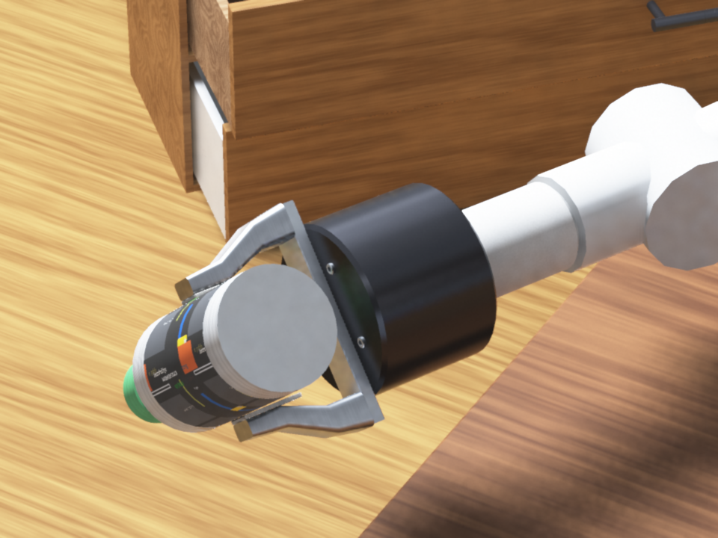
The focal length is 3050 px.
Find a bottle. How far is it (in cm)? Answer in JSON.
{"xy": [232, 350], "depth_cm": 121.3}
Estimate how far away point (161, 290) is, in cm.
251.4
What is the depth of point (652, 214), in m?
1.366
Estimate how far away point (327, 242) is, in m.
1.293
